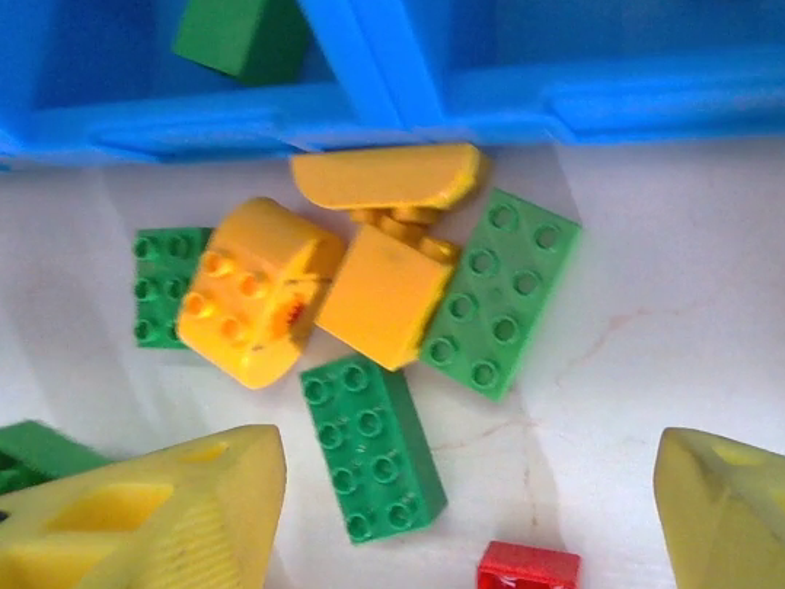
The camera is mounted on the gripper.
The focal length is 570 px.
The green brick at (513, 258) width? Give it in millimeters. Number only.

31

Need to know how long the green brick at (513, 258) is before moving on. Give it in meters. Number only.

0.062

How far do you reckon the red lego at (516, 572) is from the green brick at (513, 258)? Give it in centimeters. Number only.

9.9

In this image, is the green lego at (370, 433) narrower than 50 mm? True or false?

true

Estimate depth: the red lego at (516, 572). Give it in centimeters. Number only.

17.9

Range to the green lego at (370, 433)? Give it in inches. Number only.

7.6

